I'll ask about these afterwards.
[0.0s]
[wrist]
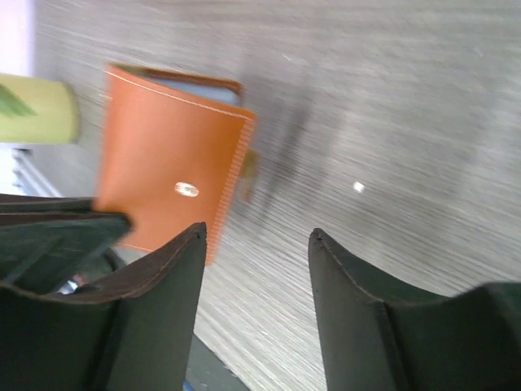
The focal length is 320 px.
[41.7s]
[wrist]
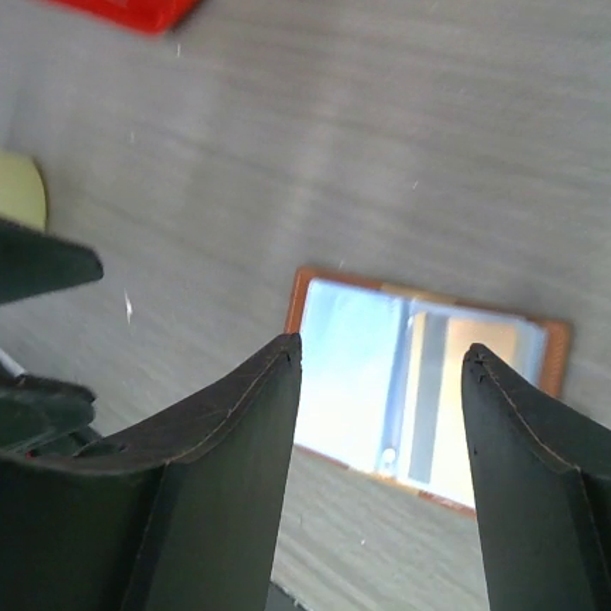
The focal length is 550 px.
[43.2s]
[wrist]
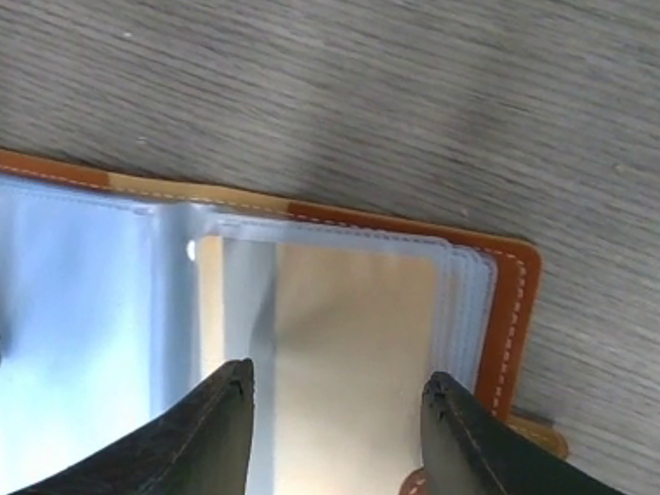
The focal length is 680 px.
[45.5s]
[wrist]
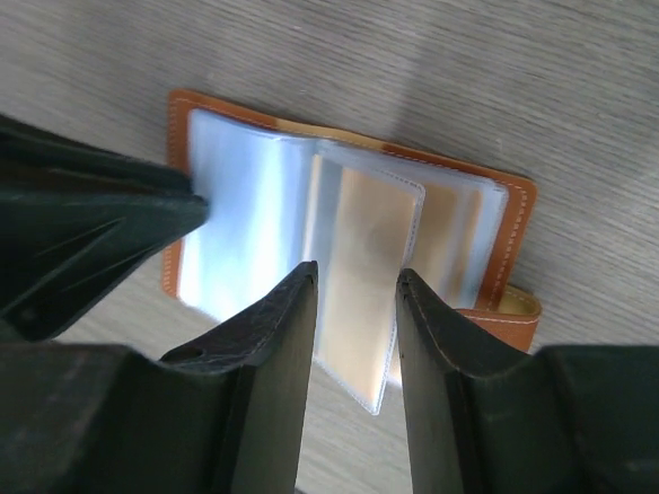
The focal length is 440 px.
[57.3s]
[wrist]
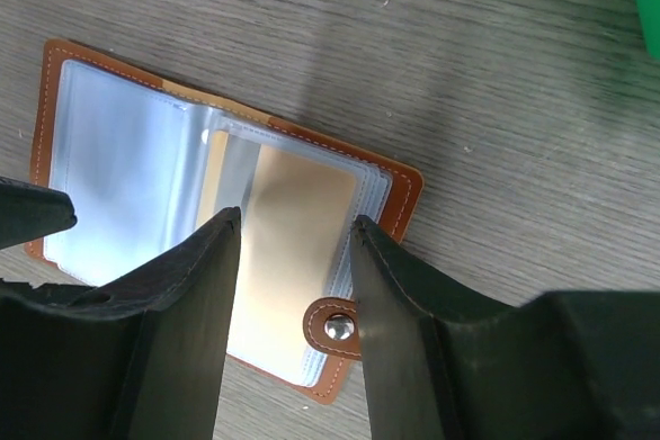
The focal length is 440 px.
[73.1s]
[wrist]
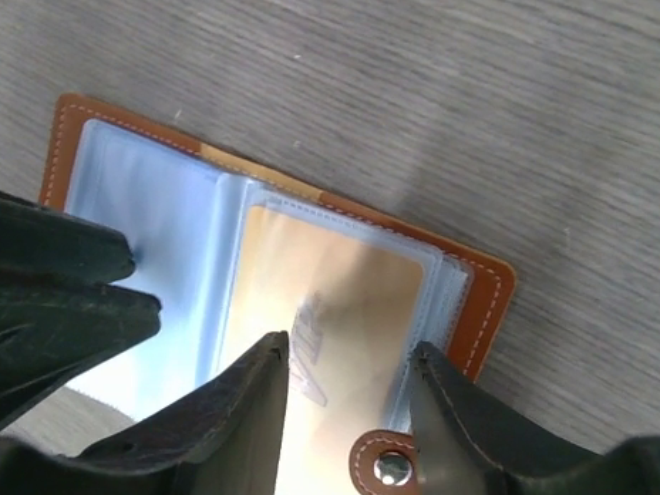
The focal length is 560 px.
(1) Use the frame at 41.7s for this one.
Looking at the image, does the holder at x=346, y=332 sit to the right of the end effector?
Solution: No.
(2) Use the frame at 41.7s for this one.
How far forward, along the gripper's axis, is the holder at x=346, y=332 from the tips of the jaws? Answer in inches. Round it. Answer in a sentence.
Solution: Ignoring sideways offset, the holder at x=346, y=332 is ahead of the fingertips along the approach axis by 4 inches.
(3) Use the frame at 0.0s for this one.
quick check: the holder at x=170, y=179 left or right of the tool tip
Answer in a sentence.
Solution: Horizontally, the holder at x=170, y=179 is offset from the gripper to the left.
